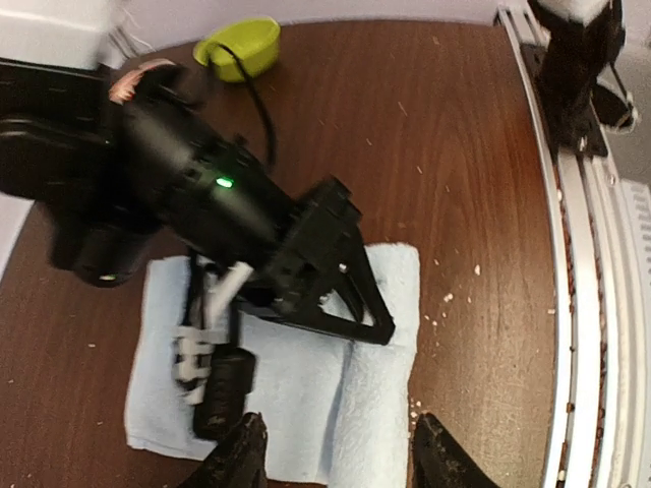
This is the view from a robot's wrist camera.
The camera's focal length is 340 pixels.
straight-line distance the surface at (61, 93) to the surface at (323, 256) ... 139 mm.
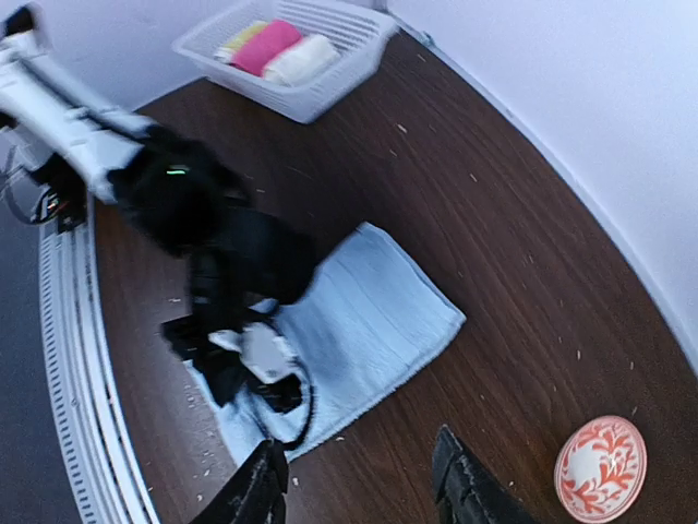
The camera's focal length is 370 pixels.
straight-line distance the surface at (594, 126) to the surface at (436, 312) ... 355 mm.
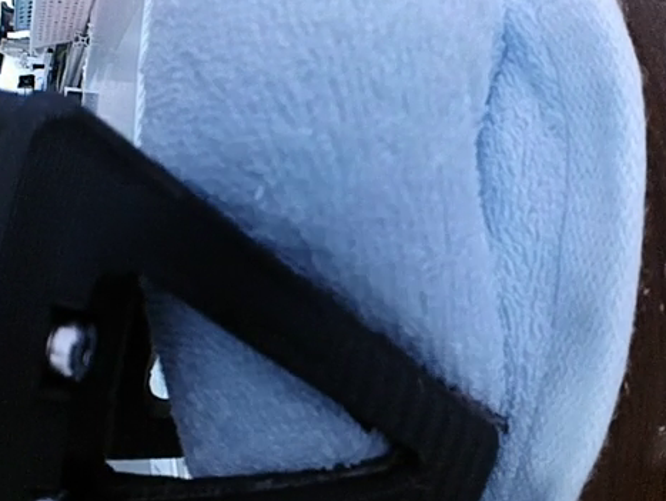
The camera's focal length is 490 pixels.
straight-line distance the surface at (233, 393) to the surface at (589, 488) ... 66 mm.
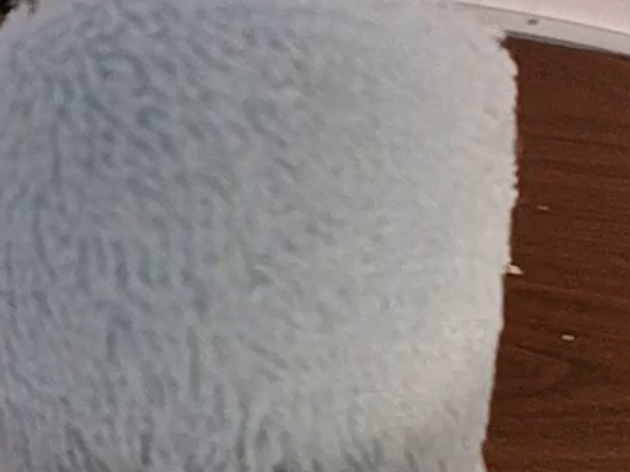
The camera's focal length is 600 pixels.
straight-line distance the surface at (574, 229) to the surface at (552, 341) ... 75 mm.
